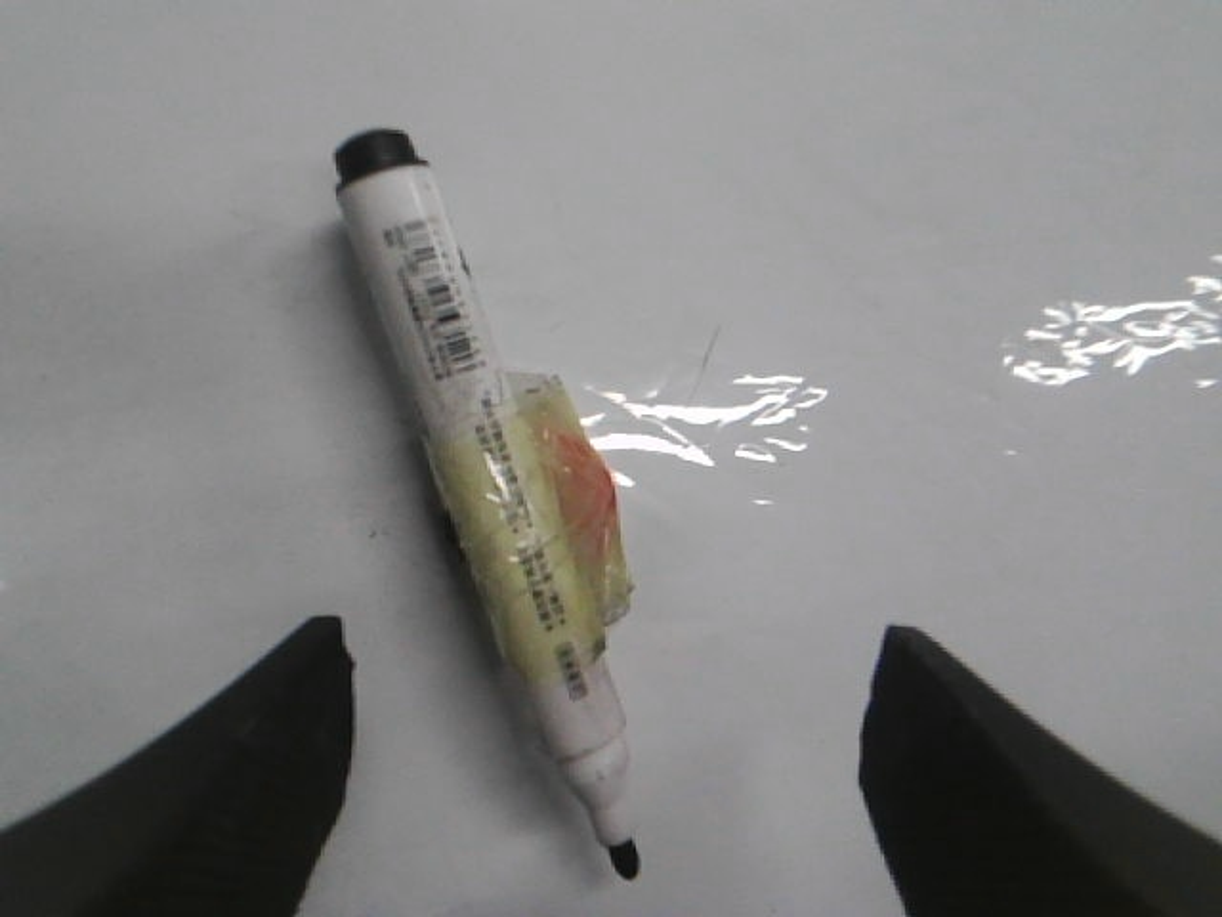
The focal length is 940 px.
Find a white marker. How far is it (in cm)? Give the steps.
Position in the image: (478, 461)
Endpoints: (389, 130), (628, 755)
Size in the image = sqrt((628 - 389)^2 + (755 - 130)^2) = 669 px
Real size ≈ 11.3 cm
Depth = focal length * real size / size in the image = 940 * 11.3 / 669 = 15.9 cm
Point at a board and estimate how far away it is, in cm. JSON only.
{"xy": [955, 211], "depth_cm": 19.5}
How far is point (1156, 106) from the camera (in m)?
0.203
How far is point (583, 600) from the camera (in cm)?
16.1
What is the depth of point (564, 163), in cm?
17.9
